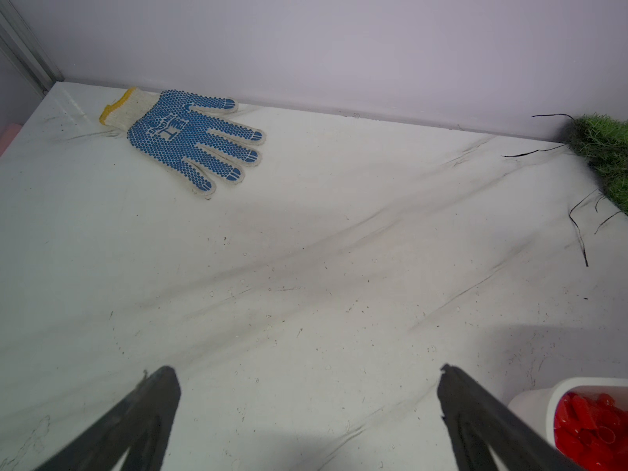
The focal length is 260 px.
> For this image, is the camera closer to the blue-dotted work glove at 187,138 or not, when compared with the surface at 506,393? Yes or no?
No.
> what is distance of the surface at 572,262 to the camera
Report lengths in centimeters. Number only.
34.3
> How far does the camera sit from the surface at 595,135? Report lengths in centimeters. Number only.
39.8
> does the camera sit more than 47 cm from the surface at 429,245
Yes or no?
No.
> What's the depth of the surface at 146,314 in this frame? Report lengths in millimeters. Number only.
269
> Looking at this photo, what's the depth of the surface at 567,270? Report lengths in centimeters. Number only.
33.7
